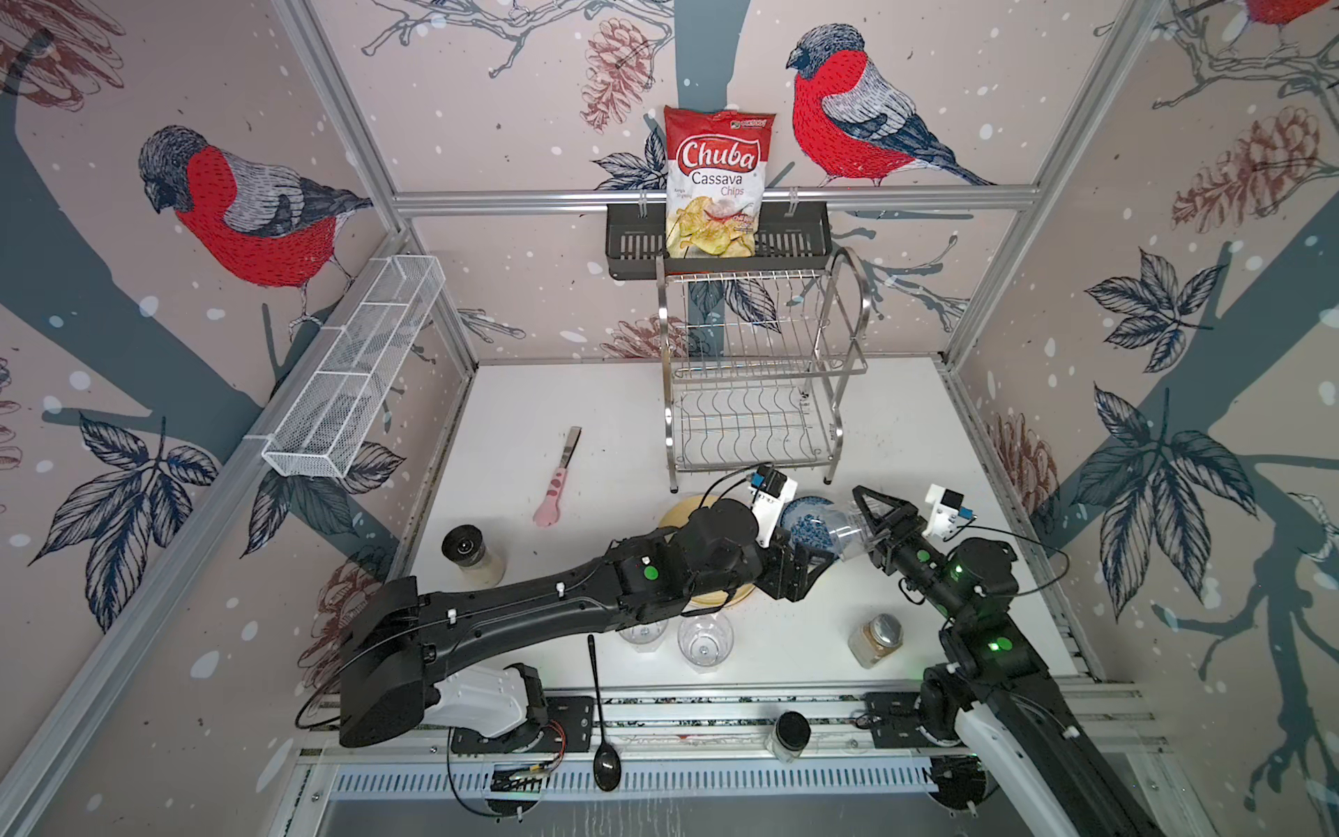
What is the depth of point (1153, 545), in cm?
73.7
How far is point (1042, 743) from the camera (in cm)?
51.5
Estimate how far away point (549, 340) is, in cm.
123.9
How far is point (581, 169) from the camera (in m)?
0.928
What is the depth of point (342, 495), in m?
0.838
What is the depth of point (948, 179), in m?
0.946
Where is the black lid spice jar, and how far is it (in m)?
(464, 545), 0.812 m
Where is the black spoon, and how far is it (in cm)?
(608, 772), 70.7 cm
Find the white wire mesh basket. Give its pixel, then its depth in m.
(353, 363), 0.803 m
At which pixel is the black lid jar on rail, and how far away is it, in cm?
(792, 733), 65.2 cm
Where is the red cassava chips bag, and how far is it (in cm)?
(717, 159), 84.2 cm
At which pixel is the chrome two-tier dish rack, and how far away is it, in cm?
(759, 383), 111.9 cm
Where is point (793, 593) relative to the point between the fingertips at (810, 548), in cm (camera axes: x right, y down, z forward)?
-4.1, 3.0, -8.3
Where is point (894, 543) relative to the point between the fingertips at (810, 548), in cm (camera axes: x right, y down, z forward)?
10.7, -1.1, -1.3
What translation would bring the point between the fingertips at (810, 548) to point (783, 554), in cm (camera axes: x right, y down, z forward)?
-5.5, -2.1, -9.5
